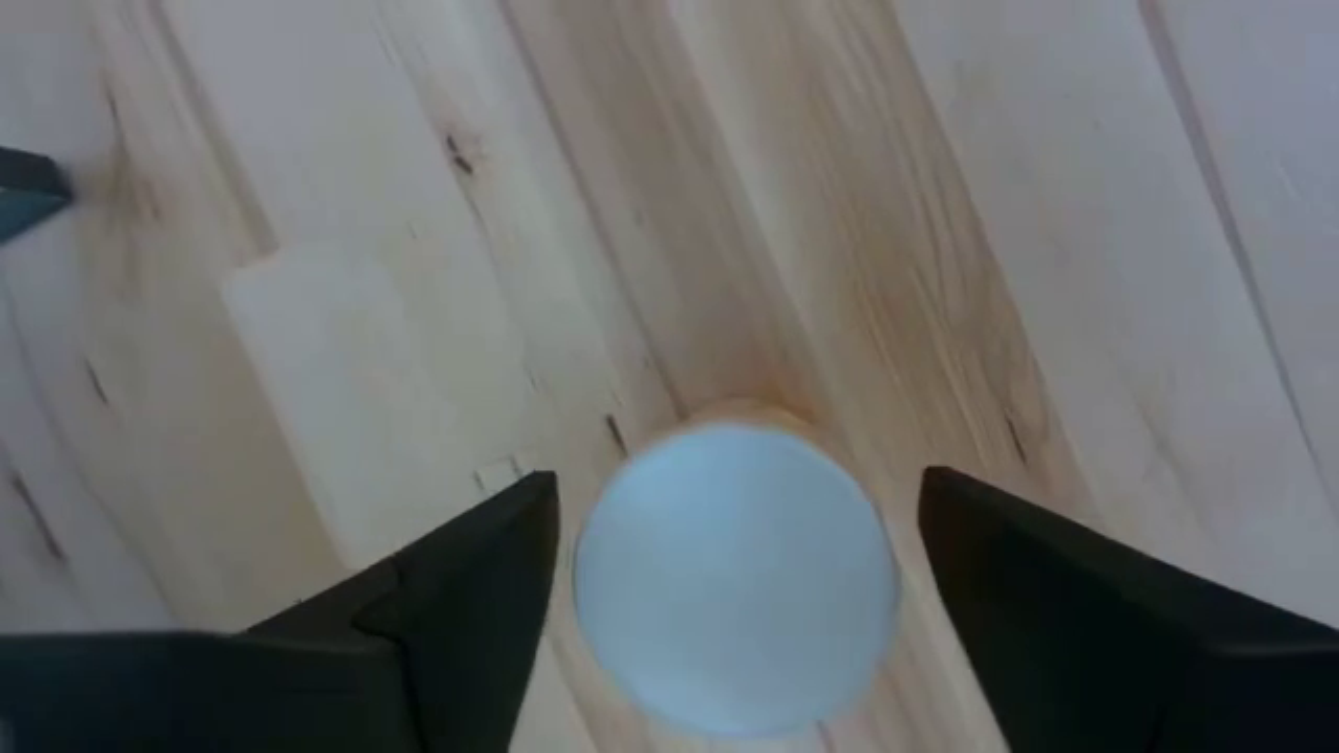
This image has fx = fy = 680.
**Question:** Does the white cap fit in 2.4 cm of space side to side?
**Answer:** no

